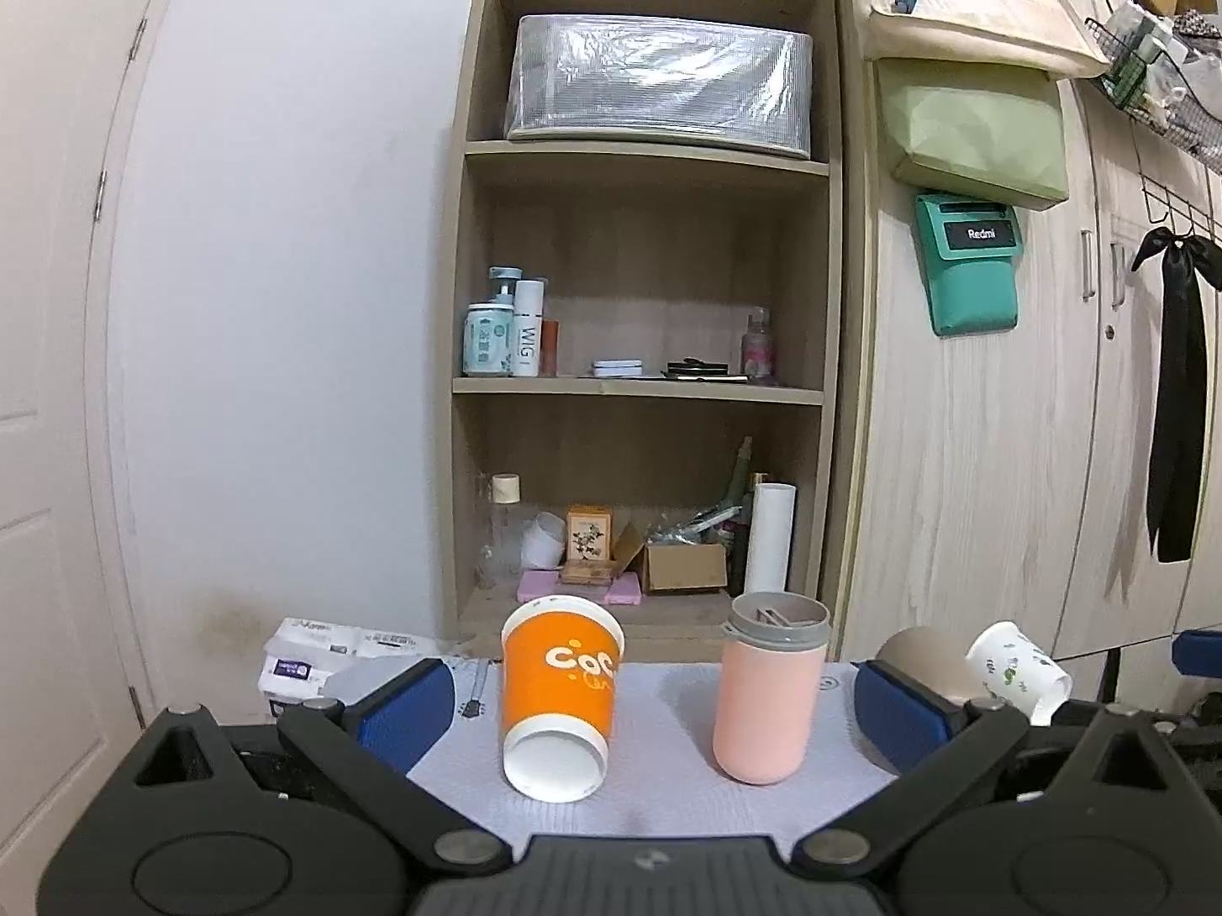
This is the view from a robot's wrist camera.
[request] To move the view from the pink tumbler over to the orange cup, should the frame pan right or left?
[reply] Left.
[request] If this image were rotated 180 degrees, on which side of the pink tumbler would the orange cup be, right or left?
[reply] Right.
